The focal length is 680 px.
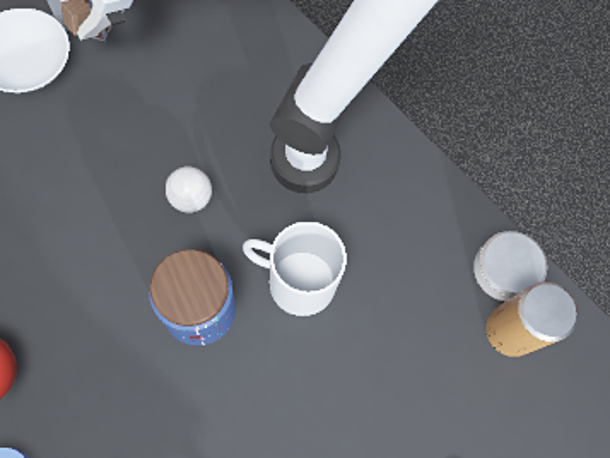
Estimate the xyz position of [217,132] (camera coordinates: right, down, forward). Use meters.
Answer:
(-0.114, -0.127, 0.902)

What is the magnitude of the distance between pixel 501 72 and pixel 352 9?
1244 millimetres

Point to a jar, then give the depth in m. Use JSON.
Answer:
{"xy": [193, 296], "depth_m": 0.705}

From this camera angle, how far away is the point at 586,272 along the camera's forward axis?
5.056 ft

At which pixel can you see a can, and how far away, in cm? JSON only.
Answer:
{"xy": [510, 265], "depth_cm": 82.8}

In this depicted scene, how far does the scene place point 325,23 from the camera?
67.61 inches

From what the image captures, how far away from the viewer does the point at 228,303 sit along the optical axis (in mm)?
723

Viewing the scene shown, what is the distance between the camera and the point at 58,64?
2.978 feet

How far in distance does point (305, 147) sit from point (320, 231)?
9.6 cm

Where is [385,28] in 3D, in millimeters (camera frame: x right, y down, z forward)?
(64, -158, 539)

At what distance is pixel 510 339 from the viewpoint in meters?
0.769

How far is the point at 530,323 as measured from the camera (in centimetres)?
71.6

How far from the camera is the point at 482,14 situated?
1754 mm

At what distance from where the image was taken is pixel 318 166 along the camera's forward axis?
33.68 inches
